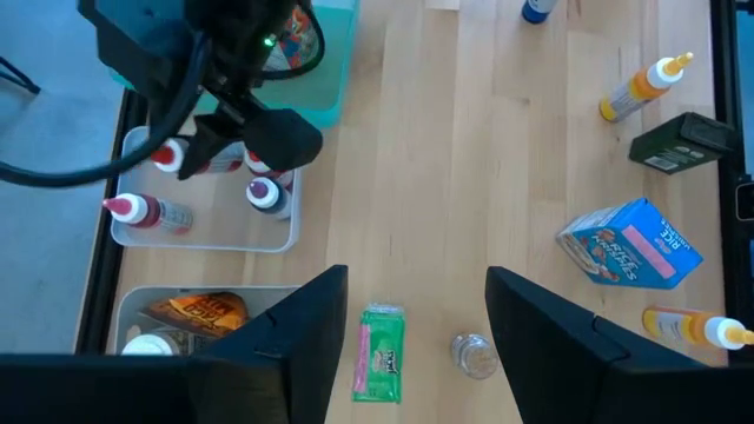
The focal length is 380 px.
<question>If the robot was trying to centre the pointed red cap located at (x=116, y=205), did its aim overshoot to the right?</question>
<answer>Yes</answer>
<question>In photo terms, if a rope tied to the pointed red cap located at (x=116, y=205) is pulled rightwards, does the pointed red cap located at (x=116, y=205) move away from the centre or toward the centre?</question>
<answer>Toward the centre</answer>
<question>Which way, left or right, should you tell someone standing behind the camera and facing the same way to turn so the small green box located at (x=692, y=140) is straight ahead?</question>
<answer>Right</answer>
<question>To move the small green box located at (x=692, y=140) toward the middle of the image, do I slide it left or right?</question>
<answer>Left</answer>
